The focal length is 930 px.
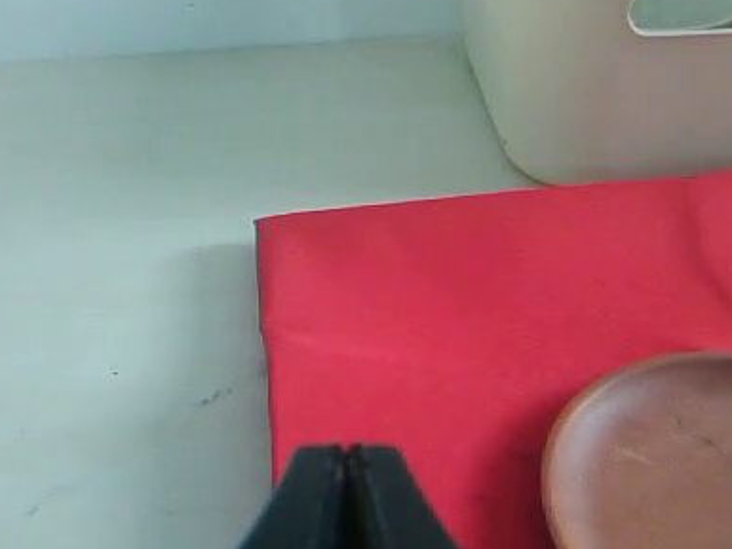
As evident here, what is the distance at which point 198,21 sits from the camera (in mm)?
629

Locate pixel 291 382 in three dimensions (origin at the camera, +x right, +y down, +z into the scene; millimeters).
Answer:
(-27, 40, 345)

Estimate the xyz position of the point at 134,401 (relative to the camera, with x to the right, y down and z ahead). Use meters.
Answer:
(-0.092, 0.050, 0.369)

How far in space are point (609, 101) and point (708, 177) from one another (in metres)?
0.060

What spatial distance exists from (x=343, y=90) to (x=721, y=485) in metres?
0.358

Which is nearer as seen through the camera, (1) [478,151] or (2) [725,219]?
(2) [725,219]

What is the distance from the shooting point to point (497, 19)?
48.4 centimetres

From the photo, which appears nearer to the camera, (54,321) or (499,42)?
(54,321)

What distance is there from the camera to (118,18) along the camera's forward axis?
2.032 feet

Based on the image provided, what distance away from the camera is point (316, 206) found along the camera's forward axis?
0.481 metres

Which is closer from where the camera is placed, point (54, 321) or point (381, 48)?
point (54, 321)

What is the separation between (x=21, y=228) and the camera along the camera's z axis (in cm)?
46.8

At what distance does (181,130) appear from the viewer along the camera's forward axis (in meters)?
0.549

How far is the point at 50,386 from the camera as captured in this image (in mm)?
376

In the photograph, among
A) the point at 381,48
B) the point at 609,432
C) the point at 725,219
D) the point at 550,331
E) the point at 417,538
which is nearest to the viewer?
the point at 417,538

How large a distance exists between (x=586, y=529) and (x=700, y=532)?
1.42 inches

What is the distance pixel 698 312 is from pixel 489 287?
0.282ft

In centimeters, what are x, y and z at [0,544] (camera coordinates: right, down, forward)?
(-12.3, 9.1, 31.5)

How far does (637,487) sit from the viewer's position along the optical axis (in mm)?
312

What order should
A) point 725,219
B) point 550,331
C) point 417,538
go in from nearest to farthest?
point 417,538 < point 550,331 < point 725,219

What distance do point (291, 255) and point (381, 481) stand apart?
31.3 centimetres

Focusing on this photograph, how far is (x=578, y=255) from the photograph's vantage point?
41.8cm

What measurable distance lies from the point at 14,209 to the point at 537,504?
31.1 cm
